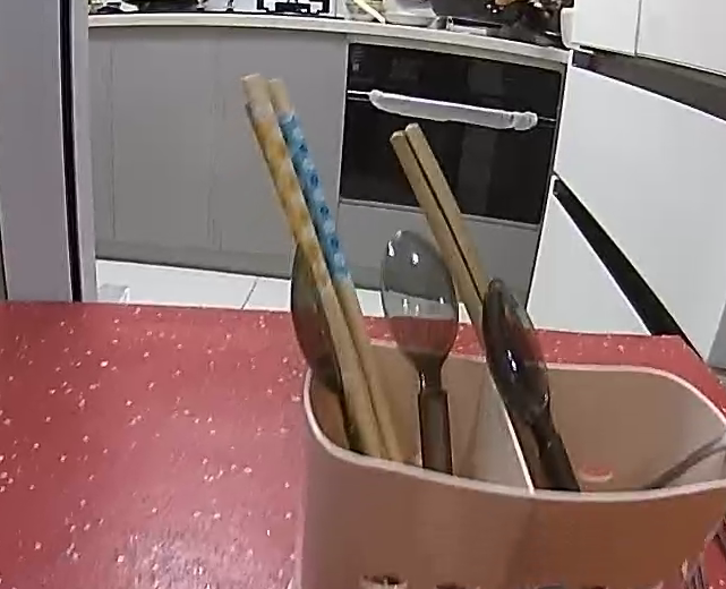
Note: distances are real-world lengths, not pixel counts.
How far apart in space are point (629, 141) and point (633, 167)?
5.6cm

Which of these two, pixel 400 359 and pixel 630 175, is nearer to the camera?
pixel 400 359

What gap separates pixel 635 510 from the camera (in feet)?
0.664

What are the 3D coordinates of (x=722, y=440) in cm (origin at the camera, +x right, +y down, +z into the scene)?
(13.7, 4.9, 23.5)

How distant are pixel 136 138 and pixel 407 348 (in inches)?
76.60

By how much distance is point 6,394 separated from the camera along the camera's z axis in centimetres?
43.1

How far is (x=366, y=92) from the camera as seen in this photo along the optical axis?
1.904 meters

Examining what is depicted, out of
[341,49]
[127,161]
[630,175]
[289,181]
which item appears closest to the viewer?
[289,181]

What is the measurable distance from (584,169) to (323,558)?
3.797 ft

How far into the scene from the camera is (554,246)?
1.418 meters

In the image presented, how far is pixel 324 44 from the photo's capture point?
187.3 cm

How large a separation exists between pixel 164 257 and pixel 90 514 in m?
1.893

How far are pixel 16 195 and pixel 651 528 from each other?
0.552 meters

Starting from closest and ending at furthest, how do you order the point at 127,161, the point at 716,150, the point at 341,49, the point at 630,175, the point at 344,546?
the point at 344,546 → the point at 716,150 → the point at 630,175 → the point at 341,49 → the point at 127,161

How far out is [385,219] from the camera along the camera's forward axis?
6.738 feet

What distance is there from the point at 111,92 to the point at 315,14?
66.2cm

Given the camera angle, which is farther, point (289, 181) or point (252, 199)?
point (252, 199)

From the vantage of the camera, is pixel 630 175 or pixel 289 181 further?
pixel 630 175

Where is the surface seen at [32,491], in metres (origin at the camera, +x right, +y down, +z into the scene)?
(-0.182, 0.108, 0.346)

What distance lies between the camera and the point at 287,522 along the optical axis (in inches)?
14.01

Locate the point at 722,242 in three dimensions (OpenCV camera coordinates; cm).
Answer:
(38.1, -6.4, 66.8)

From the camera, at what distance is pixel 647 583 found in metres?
0.226

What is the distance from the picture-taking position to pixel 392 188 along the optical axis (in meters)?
2.019
